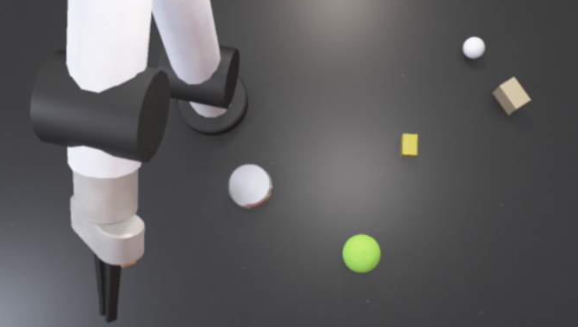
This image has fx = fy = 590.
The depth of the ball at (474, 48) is 1.173 m.
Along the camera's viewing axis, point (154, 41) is 1.231 m out.
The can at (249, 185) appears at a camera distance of 1.131 m.
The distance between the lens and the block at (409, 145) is 1.152 m.
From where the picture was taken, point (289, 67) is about 1.214 m away.
